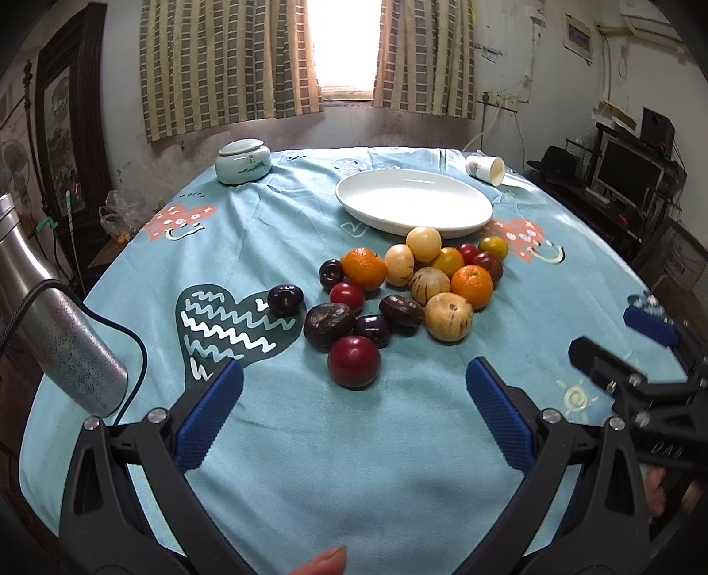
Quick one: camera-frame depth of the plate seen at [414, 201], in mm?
About 451 millimetres
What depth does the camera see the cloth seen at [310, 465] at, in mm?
About 151 millimetres
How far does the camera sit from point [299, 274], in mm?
About 306 millimetres
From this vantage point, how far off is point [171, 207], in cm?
About 45.6 centimetres
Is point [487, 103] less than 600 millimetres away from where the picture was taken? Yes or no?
No
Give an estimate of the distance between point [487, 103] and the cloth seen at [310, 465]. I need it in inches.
About 58.4 inches
